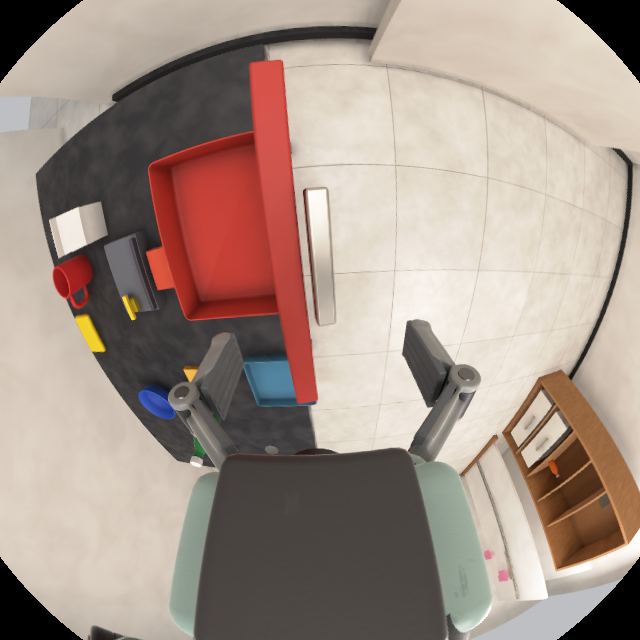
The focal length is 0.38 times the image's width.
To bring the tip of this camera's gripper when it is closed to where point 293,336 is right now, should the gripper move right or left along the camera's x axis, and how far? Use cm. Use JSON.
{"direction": "left", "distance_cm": 1.8}

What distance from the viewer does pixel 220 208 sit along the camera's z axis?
30.0 centimetres

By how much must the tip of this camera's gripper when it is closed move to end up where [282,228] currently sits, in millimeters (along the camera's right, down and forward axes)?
(-21, -62, -15)

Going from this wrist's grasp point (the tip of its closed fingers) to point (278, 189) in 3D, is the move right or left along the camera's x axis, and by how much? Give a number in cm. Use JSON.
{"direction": "left", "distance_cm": 2.2}

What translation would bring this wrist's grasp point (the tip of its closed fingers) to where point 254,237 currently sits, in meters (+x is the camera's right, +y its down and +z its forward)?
(-0.096, -0.133, 0.190)

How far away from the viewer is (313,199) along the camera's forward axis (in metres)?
0.107

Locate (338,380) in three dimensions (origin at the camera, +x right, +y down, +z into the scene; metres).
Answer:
(0.117, 0.382, 1.481)

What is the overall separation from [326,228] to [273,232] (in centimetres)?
2.9

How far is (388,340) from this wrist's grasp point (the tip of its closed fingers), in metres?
1.252

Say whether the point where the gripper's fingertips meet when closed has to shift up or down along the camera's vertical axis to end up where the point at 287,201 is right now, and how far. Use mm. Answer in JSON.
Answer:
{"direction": "up", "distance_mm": 75}

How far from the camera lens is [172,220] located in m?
0.285

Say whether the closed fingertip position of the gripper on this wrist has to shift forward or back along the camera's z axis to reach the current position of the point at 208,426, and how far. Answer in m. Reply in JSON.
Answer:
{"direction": "back", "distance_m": 0.060}

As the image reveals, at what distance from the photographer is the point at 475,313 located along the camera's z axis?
1.233 meters

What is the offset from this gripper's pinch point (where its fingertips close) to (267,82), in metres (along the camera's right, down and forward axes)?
(-0.027, -0.134, -0.059)

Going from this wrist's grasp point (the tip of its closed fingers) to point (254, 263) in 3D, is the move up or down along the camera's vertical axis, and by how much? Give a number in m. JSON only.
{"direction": "up", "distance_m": 0.099}

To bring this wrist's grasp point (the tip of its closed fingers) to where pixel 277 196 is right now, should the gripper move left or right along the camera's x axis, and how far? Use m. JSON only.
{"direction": "left", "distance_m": 0.023}

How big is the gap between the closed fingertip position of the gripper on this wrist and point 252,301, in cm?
25.4

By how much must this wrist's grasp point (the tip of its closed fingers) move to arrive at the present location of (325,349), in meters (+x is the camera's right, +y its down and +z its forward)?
(0.030, 0.153, 1.213)

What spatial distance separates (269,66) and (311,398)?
0.229 m

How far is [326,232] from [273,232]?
29 millimetres
